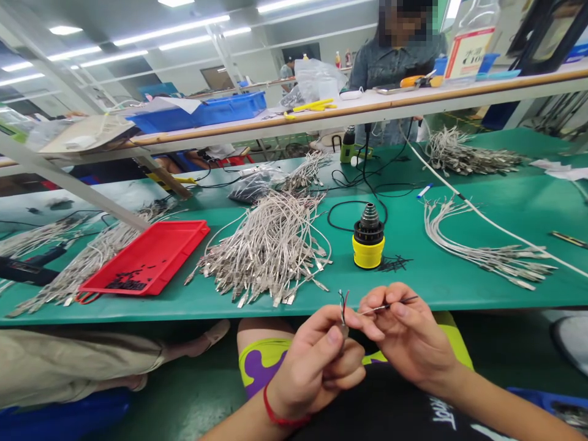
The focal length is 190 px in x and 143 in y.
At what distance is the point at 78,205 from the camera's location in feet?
5.042

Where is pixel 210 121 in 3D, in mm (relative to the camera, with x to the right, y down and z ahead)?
(-223, -360, 561)

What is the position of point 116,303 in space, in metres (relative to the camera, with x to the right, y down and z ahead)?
(-0.548, 0.347, 0.673)

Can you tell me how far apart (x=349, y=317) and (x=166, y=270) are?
67.5 centimetres

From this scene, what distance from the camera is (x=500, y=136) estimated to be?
95.4 centimetres

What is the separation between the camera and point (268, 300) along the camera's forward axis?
21.22 inches

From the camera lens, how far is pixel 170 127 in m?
0.579

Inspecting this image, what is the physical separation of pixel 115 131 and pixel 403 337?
952mm

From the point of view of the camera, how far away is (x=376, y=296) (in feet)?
0.644

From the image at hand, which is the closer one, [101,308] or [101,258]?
[101,308]

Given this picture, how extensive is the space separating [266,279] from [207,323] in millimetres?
904

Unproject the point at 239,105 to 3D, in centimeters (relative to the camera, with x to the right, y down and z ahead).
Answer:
(-13.7, -39.6, 52.1)

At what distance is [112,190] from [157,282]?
1256 millimetres

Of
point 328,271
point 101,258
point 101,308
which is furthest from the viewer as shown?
point 101,258

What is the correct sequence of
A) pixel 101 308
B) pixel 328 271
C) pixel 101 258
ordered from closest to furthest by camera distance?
pixel 328 271
pixel 101 308
pixel 101 258

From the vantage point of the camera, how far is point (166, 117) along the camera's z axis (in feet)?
1.824

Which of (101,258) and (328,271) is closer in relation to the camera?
(328,271)

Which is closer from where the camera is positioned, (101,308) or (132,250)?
(101,308)

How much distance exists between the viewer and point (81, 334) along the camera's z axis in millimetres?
890

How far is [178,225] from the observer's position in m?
0.866

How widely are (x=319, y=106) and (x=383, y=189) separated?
1.798 ft

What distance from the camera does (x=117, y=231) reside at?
97.9cm

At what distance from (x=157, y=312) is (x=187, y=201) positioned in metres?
0.744
